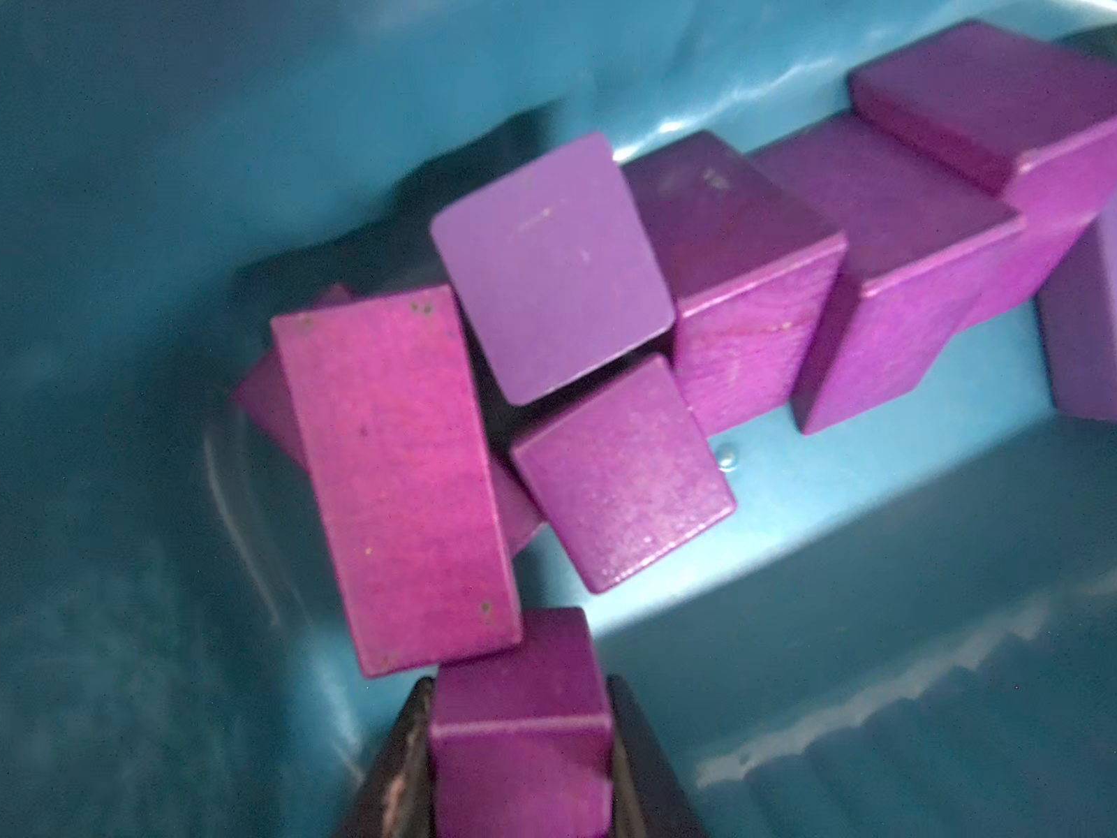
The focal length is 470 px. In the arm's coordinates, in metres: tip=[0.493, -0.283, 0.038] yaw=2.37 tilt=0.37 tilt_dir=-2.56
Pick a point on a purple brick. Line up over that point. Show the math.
Purple brick: at (519, 696)
Going straight down, the gripper lands at: (530, 698)
Gap right in the image ≈ -0.003 m
Gap up in the image ≈ 0.016 m
Image right, in the arm's axes = (cos(yaw), sin(yaw)) = (cos(2.37), sin(2.37)) = (-0.717, 0.697)
Image up, in the arm's axes = (-sin(yaw), cos(yaw)) = (-0.697, -0.717)
Move = gap right × image right + gap up × image up = -0.003 × (-0.717, 0.697) + 0.016 × (-0.697, -0.717) = (-0.009, -0.014) m
Goal = tip + move = (0.493, -0.283) + (-0.009, -0.014) = (0.484, -0.297) m
Length of the move = √((-0.009)² + (-0.014)²) = 0.017 m
Lined up to begin with (within 0.02 m)? 0.017 < 0.02, so yes
